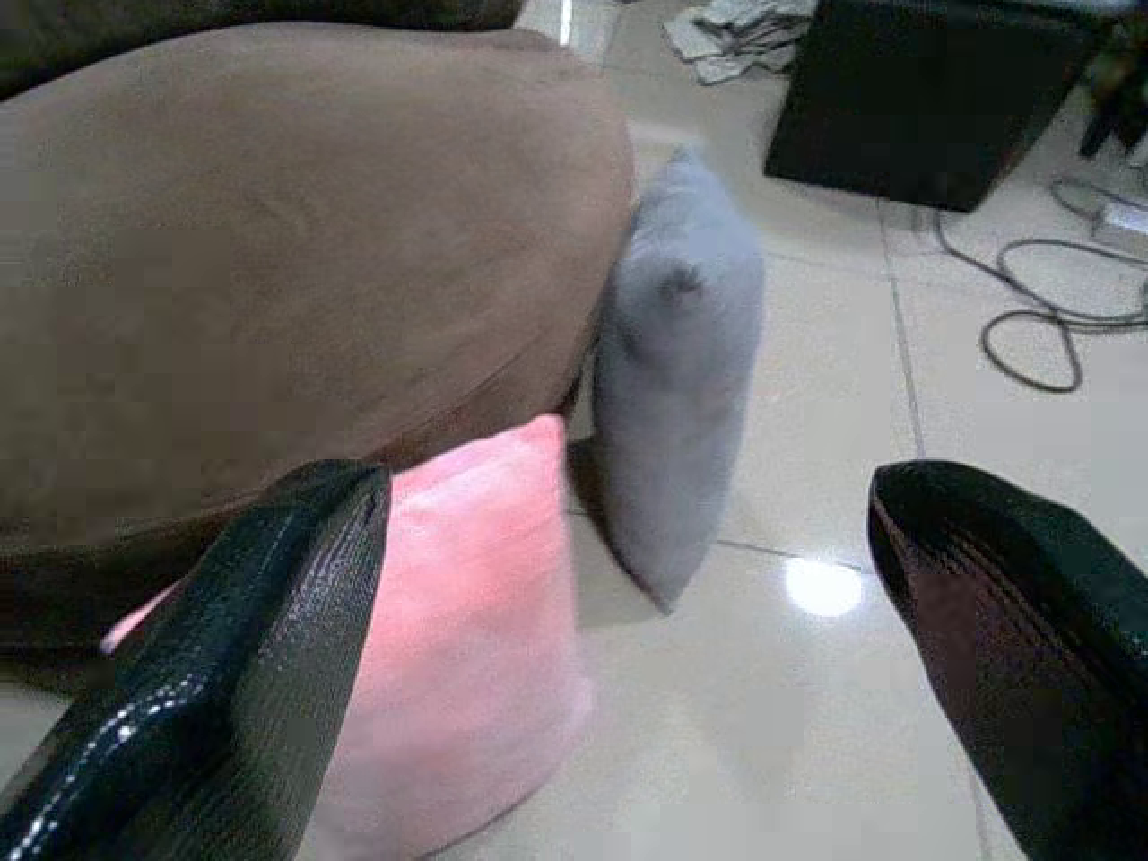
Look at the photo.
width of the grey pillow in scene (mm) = 139
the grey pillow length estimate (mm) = 421
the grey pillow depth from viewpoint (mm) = 590
